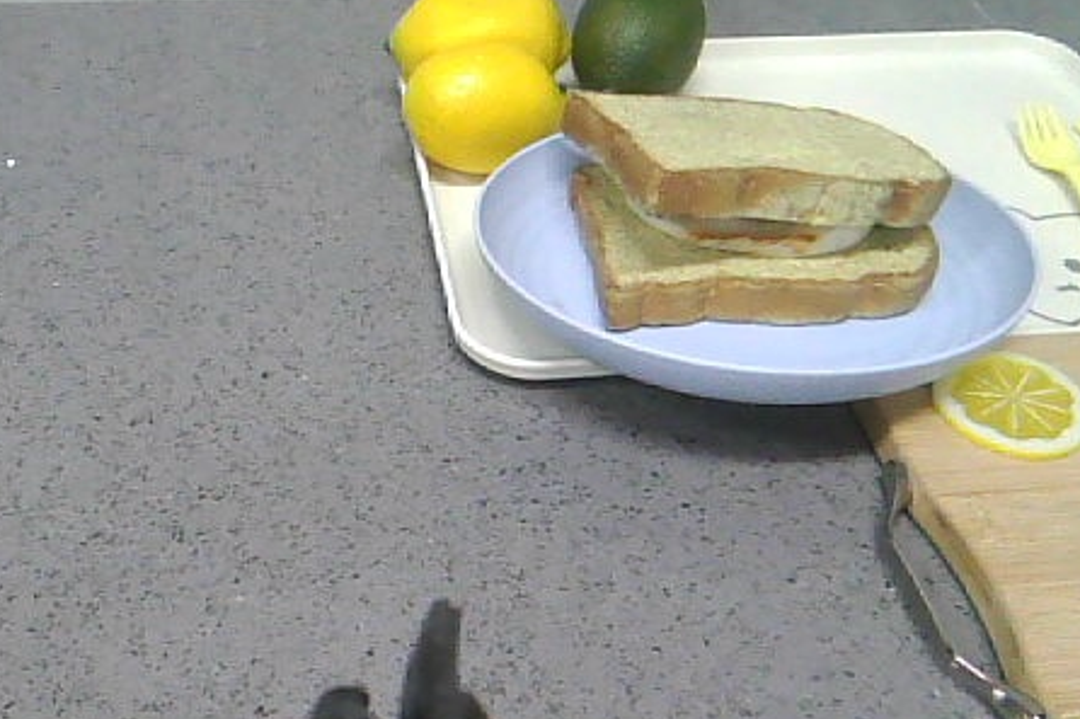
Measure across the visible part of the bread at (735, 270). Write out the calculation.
True size ≈ 13.0 cm
Edges: (587, 243), (916, 304)
Size in pixels = √((916 - 587)² + (304 - 243)²) = 335 px
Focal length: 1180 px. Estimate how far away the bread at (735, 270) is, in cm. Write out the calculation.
Depth = focal length × true size / size in pixels = 1180 × 13.0 / 335 = 45.8 cm
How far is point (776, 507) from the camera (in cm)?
43.5
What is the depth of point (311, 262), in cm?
53.4
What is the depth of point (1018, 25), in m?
0.71
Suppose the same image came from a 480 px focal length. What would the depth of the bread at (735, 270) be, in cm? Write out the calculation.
Depth = focal length × true size / size in pixels = 480 × 13.0 / 335 = 18.6 cm
